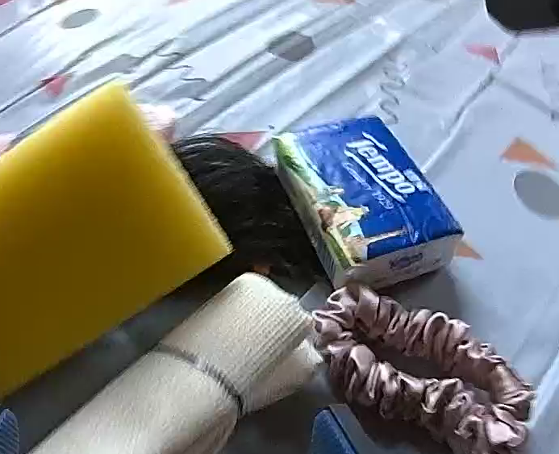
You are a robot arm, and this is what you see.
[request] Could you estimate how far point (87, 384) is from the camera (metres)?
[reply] 0.167
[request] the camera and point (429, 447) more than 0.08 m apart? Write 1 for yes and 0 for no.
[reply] 1
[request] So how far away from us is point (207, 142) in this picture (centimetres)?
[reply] 20.8
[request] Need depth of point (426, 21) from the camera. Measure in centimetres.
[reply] 32.1
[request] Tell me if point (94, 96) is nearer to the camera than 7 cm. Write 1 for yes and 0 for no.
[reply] 0
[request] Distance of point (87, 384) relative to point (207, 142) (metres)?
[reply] 0.110
